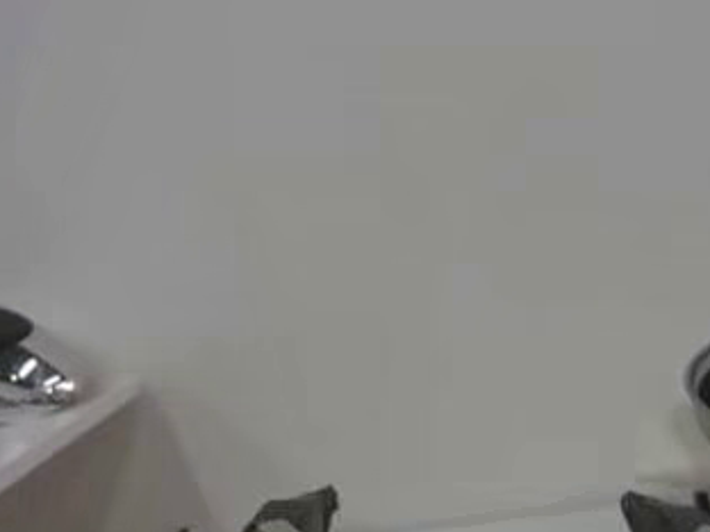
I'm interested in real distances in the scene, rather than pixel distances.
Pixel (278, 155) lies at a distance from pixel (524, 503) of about 41.0 centimetres.
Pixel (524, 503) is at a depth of 71.7 centimetres.
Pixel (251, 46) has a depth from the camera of 70.6 centimetres.
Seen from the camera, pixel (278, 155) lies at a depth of 71.4 centimetres.
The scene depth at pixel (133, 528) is 78.6 centimetres.
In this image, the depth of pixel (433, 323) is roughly 71.0 centimetres.
